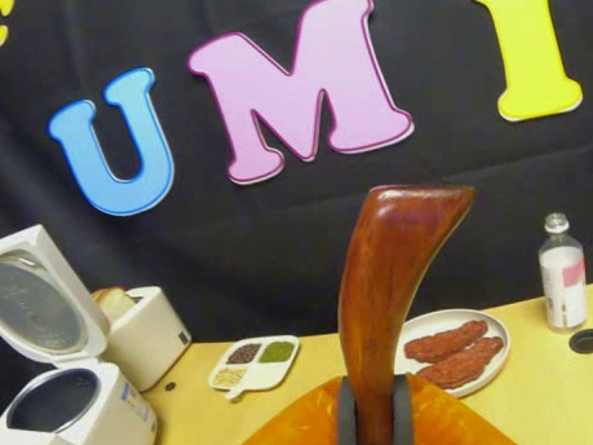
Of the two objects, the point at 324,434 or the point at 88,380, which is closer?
the point at 324,434

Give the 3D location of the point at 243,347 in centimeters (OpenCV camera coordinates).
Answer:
(-10.9, 27.1, 76.2)

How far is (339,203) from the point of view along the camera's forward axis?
0.754 m

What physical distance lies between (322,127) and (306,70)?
0.119 m

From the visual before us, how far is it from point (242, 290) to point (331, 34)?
61.0 cm

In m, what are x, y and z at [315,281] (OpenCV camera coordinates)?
(0.037, 0.135, 0.828)

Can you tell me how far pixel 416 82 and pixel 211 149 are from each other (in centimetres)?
40.7

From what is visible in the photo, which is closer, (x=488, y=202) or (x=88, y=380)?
(x=88, y=380)

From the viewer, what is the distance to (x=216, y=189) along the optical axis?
806mm

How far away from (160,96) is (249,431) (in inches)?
27.23

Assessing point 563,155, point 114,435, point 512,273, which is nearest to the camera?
point 114,435

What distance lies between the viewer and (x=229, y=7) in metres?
0.670

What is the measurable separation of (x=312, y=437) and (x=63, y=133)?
97.7 centimetres

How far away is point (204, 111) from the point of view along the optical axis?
2.472 ft

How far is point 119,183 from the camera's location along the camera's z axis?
33.68 inches

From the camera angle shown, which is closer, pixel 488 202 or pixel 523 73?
pixel 523 73

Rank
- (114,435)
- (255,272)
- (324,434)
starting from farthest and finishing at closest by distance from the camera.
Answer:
(255,272) > (114,435) > (324,434)

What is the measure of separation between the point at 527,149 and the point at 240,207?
0.551m

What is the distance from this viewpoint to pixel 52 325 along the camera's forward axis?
22.04 inches

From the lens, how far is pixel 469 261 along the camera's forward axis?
72.5 centimetres

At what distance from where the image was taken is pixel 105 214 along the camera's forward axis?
0.902 m

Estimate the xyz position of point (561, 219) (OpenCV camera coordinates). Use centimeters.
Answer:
(32.9, 0.1, 44.2)

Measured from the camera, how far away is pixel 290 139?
73.2cm
